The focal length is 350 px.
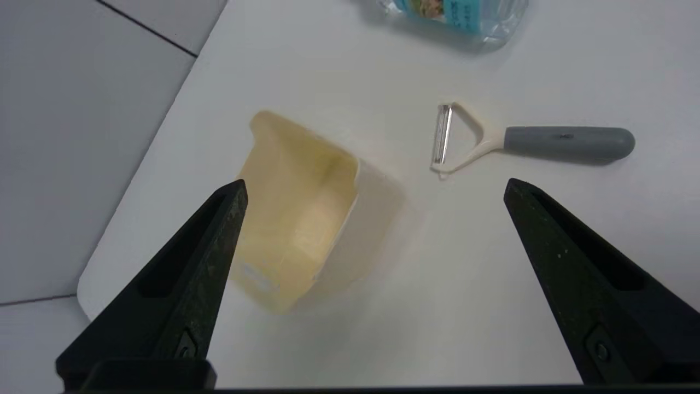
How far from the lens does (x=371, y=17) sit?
0.369 meters

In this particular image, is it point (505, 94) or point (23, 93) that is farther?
point (23, 93)

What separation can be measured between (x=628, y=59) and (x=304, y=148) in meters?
0.265

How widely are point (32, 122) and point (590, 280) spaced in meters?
0.491

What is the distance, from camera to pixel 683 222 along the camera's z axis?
0.245 meters

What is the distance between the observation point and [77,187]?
444 millimetres

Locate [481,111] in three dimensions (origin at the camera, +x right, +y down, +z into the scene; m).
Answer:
(0.117, -0.077, 0.311)

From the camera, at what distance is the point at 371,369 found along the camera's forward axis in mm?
326

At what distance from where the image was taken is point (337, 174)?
34.9cm

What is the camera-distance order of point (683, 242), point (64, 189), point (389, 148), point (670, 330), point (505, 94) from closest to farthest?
point (670, 330) < point (683, 242) < point (505, 94) < point (389, 148) < point (64, 189)

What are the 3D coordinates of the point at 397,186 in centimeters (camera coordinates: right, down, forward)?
(4.4, -1.1, 32.2)

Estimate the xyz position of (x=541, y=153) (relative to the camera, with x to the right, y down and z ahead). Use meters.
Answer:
(0.157, -0.037, 0.285)

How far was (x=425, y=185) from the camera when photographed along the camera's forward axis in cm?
32.5

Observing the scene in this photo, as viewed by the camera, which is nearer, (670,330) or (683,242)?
(670,330)

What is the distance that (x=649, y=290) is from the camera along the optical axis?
0.074 m

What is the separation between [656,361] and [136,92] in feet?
1.684

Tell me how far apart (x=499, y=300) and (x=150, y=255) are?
1.415 ft

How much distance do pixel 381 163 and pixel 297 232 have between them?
0.111m

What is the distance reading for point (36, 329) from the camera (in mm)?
461

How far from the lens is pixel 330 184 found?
0.355 metres

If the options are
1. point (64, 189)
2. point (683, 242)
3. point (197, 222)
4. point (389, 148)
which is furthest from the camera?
point (64, 189)

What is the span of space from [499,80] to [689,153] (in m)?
0.144

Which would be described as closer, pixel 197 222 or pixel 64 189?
pixel 197 222
